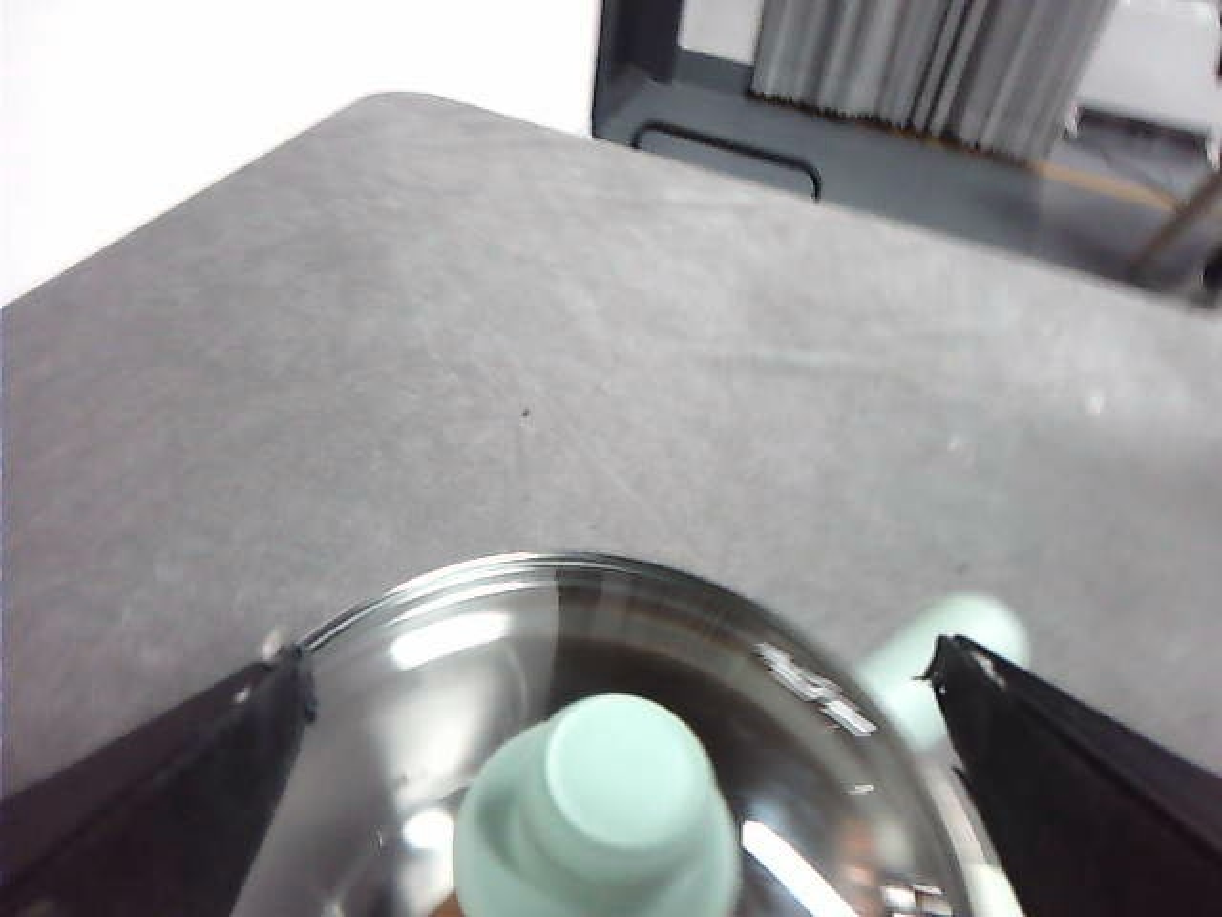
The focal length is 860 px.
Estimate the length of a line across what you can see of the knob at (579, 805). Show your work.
True span ≈ 4.7 cm
Edges: (461, 805), (728, 805)
Apparent span = 728 − 461 = 267 px
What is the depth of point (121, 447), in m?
0.418
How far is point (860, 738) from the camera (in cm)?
19.3
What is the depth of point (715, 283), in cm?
62.1
